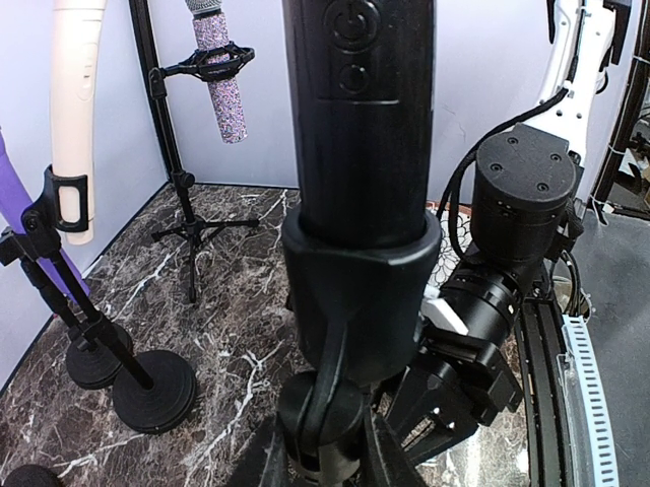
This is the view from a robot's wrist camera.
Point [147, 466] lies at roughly 30 centimeters from the camera.
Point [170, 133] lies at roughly 43 centimeters from the camera.
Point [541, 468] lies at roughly 27 centimeters from the camera.
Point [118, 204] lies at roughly 64 centimeters from the camera.
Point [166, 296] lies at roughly 50 centimeters from the camera.
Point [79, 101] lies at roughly 17 centimeters from the camera.
